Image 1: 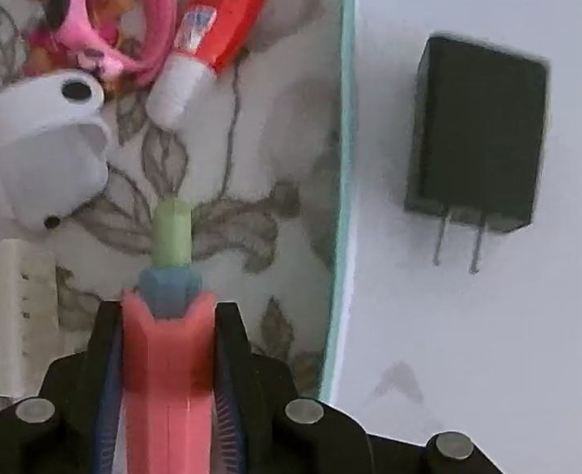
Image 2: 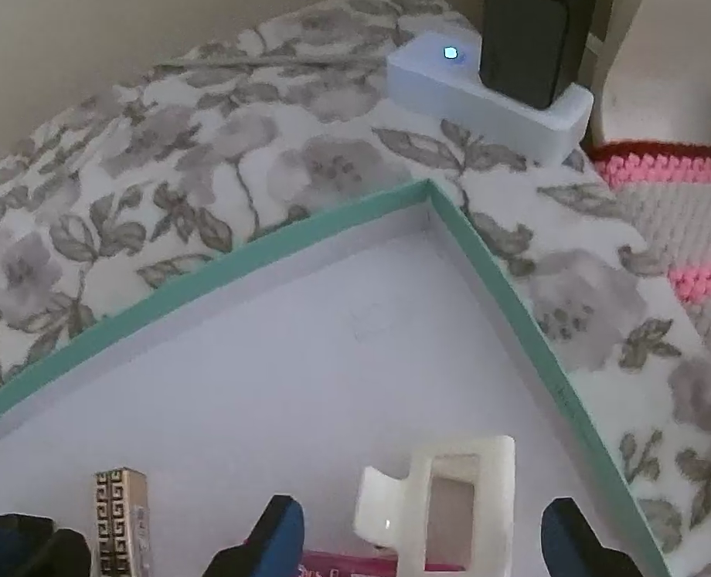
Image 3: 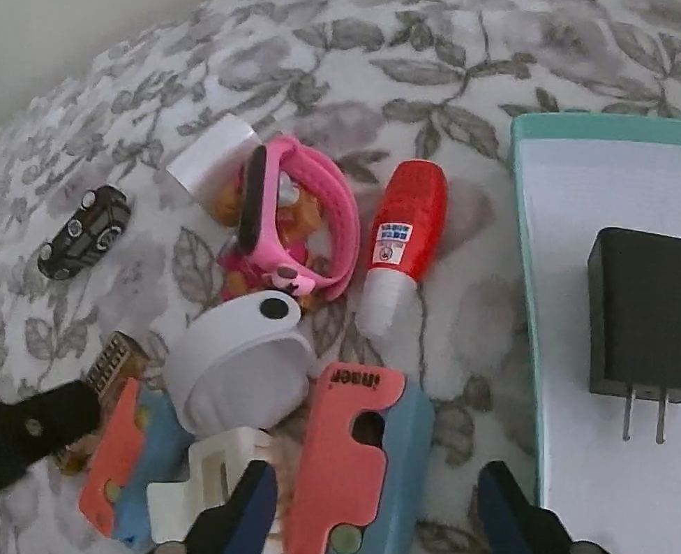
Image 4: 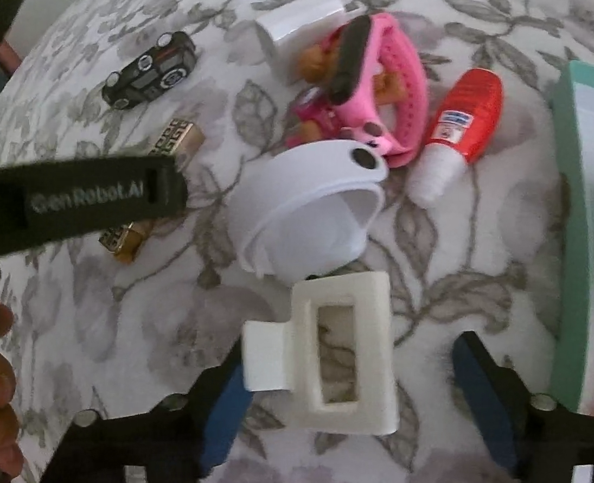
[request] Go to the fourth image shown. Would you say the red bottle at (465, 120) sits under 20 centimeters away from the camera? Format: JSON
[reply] {"value": true}
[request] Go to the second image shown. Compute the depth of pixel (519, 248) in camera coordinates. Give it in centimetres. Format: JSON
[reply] {"value_cm": 21.0}
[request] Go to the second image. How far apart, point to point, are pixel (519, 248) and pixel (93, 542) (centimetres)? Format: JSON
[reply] {"value_cm": 23.6}
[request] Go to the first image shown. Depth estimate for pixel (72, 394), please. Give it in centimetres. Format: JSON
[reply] {"value_cm": 8.4}
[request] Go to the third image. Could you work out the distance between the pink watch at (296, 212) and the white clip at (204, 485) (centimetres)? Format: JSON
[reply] {"value_cm": 11.2}
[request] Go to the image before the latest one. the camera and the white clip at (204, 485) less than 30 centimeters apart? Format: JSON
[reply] {"value": true}
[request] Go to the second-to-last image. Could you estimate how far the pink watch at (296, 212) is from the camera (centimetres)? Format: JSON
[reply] {"value_cm": 17.8}
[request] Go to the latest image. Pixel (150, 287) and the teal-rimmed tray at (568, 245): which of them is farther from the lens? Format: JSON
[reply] {"value": "pixel (150, 287)"}
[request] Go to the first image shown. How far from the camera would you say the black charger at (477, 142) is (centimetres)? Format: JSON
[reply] {"value_cm": 13.7}
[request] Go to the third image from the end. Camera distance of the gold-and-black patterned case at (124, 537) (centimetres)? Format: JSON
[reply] {"value_cm": 15.1}
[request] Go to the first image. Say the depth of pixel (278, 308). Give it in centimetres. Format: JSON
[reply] {"value_cm": 16.2}
